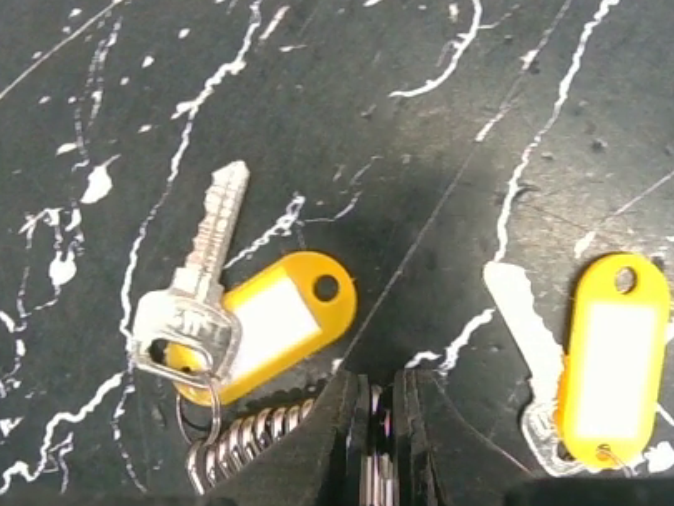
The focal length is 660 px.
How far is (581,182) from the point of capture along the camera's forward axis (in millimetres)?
142

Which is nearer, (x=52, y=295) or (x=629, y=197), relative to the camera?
(x=629, y=197)

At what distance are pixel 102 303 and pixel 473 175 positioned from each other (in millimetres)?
92

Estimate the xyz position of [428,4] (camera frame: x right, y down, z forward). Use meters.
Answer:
(0.020, -0.054, 0.145)

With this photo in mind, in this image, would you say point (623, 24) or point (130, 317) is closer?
point (623, 24)

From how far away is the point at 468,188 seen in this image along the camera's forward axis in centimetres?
14.6

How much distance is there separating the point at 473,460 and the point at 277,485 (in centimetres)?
2.7

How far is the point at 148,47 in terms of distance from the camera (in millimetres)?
155

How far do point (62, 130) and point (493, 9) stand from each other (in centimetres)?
10.1

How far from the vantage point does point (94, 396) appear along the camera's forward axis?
0.162 m

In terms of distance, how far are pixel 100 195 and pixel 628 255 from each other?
4.77 inches

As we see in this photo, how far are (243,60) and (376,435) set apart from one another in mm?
89

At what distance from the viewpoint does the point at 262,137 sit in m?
0.152

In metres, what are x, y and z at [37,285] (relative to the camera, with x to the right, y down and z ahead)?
(-0.071, 0.008, 0.163)

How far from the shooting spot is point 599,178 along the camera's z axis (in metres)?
0.141

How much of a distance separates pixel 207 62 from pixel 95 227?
0.152 ft

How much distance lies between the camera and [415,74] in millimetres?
146

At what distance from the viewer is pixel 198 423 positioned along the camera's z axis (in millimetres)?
159

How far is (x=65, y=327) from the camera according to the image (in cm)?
16.2

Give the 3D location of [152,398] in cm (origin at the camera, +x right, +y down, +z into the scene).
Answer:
(-4.4, 3.5, 16.0)
